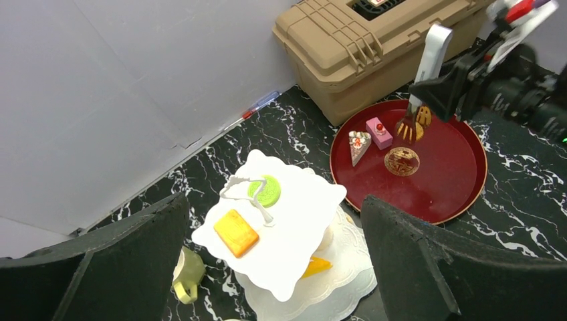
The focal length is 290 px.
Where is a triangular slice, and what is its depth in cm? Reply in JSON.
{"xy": [358, 146], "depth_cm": 62.2}
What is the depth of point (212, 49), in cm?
64.5
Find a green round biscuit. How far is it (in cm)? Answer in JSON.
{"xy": [266, 191], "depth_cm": 37.3}
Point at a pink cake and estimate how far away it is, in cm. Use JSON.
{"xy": [379, 132], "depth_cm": 62.3}
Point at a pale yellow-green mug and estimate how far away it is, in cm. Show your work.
Position in the image: (188, 274)
Edge pixels: (180, 301), (195, 252)
Apparent span = √((195 - 180)² + (301 - 252)²) = 51 px
Real span ≈ 9.3 cm
Depth = focal length · real span / apparent span = 290 · 9.3 / 51 = 52.9 cm
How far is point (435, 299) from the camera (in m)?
0.079
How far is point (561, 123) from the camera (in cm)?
29.9
